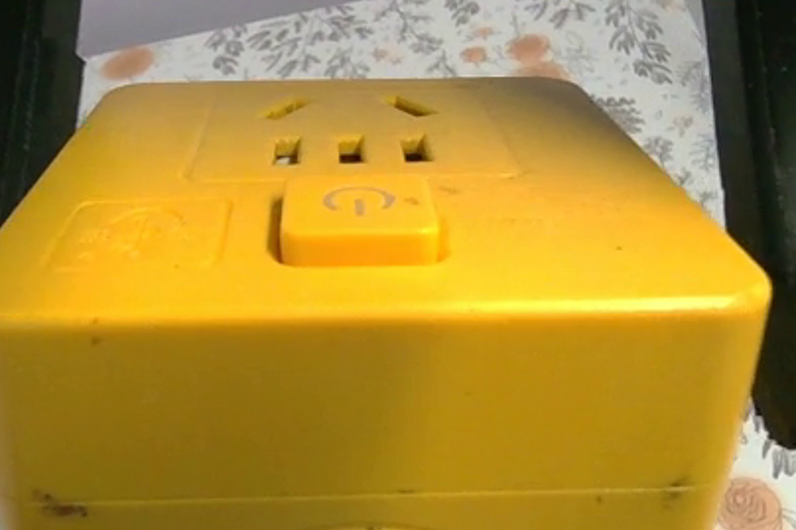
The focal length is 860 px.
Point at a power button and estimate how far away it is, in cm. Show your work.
Location: (365, 221)
Endpoints: (280, 221), (440, 221)
Apparent size = 440 - 280 = 160 px
True size: about 1.2 cm
Depth = focal length * true size / apparent size = 860 * 1.2 / 160 = 6.5 cm
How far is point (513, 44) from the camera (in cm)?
60.7
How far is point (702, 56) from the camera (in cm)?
55.3
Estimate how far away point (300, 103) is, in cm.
9.5
